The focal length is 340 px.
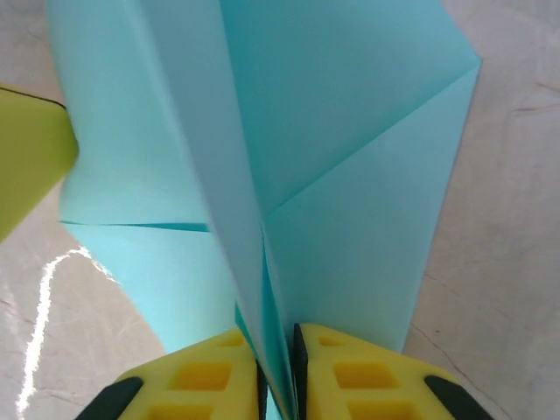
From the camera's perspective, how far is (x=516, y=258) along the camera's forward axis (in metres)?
0.07

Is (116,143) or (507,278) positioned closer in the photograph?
(507,278)

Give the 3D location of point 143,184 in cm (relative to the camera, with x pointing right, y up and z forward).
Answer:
(-3.7, 0.8, 9.6)

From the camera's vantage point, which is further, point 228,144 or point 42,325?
point 42,325

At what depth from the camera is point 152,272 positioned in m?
0.10

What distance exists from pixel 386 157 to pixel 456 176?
0.01 metres

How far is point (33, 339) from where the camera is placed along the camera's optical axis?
0.464 ft

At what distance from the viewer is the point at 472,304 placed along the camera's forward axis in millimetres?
75

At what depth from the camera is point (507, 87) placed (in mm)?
63

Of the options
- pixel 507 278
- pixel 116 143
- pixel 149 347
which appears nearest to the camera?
pixel 507 278

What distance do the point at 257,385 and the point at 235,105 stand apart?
0.199 ft

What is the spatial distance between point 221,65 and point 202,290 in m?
0.06

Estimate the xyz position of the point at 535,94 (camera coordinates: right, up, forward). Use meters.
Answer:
(0.047, 0.021, 0.062)

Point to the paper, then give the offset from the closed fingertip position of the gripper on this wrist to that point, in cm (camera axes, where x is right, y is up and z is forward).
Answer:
(350,175), offset (1.5, 4.3, -1.6)

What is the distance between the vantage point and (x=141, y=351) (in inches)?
4.66

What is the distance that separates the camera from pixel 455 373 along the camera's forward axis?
0.262 ft

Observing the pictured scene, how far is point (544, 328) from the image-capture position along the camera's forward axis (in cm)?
7.1

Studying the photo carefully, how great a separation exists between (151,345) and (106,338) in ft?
0.07
